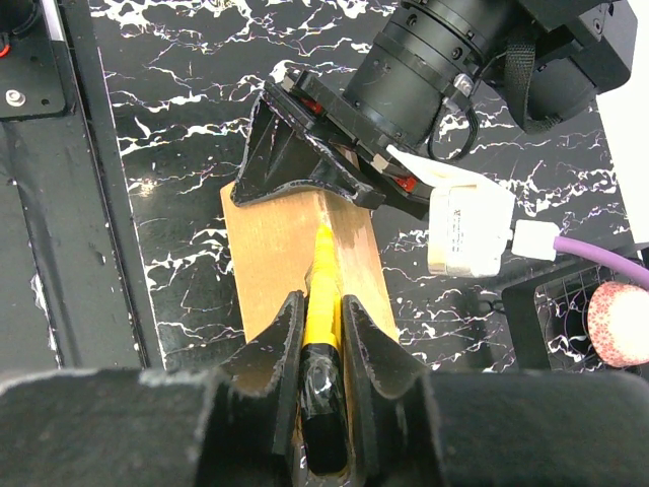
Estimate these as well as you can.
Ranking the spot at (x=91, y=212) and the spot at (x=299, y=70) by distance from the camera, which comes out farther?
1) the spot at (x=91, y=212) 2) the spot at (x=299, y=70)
2)
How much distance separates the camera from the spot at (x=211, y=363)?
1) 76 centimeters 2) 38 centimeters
2)
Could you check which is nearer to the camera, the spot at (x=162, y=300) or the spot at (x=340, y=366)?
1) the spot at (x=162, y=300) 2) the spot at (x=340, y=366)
2)
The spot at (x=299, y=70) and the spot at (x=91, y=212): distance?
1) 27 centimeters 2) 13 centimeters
1)
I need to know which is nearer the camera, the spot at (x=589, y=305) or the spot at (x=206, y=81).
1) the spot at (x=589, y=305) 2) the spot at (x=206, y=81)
2)
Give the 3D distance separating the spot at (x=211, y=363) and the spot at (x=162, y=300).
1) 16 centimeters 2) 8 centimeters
2)
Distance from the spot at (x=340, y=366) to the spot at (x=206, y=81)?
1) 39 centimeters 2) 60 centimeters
1)
